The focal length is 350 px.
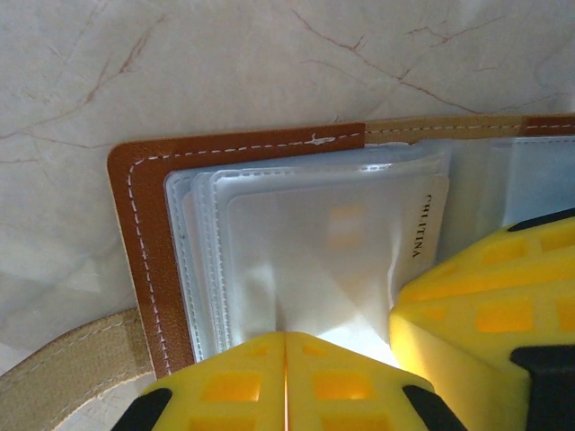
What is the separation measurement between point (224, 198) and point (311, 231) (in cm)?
2.1

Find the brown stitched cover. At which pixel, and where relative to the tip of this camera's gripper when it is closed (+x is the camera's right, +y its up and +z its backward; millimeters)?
(144, 233), offset (-31, 31, 16)

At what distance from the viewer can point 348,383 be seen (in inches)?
2.79

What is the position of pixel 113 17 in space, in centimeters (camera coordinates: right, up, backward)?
(-3.1, 3.6, -6.4)

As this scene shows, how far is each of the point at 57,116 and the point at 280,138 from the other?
4.4 cm

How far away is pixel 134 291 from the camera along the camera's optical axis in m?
0.082

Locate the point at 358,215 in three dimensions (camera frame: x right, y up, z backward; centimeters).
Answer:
(1.8, 0.0, -8.2)

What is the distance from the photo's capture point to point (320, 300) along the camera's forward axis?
8.9 cm

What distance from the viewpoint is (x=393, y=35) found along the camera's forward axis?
0.080 m

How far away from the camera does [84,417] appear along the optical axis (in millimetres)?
97

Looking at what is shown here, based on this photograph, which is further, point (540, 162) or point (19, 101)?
point (540, 162)

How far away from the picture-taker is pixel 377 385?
2.50 inches

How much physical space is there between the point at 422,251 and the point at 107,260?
3.09 inches

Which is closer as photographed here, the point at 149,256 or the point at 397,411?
the point at 397,411

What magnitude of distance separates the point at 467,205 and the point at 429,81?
3.4 centimetres

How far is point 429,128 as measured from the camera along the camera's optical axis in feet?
0.292

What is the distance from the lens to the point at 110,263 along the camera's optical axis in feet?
0.268
